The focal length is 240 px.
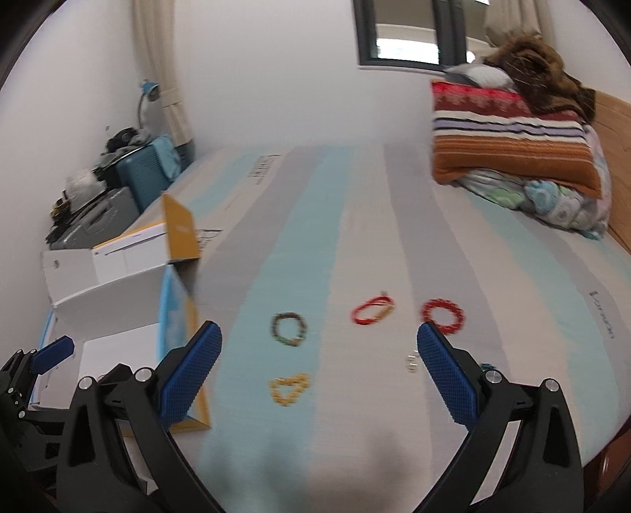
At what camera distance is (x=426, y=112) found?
0.962 m

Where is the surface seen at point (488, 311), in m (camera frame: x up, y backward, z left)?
(-0.096, -0.350, -0.295)

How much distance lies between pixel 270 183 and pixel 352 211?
0.377 meters

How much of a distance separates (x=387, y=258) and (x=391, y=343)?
207 mm

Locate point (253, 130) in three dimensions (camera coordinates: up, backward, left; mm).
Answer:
(667, -1119, 362)

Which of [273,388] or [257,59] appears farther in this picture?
[257,59]

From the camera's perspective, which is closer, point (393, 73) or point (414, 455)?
point (414, 455)

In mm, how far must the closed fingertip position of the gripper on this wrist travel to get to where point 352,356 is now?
225

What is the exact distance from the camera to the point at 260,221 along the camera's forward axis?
2.166 feet

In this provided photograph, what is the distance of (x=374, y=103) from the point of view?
98.2cm

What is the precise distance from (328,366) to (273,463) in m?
0.157

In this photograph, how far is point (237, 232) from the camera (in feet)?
2.052

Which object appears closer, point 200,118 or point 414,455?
point 414,455

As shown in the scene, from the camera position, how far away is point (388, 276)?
44.7 cm

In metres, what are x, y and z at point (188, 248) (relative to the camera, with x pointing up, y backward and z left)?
(0.020, -0.459, 0.283)

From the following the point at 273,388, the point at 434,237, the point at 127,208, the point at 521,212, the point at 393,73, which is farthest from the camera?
the point at 393,73

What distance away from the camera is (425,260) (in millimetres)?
480

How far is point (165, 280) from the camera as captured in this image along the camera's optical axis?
30.3 centimetres

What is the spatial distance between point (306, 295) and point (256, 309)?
0.090m

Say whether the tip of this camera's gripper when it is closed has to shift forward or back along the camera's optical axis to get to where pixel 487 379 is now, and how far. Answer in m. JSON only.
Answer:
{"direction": "back", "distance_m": 0.069}

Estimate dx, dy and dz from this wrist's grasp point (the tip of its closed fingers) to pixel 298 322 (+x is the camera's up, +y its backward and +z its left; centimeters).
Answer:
(-6.7, -24.8, 4.0)

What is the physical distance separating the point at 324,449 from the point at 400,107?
1270 millimetres

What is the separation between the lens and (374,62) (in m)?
0.862

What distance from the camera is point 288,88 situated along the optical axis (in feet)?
3.207

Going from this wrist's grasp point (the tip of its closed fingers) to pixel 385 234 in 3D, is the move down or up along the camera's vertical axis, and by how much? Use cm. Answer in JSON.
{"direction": "up", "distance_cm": 9.2}

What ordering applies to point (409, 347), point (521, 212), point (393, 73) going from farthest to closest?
1. point (393, 73)
2. point (521, 212)
3. point (409, 347)

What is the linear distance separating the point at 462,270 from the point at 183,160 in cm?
144.1
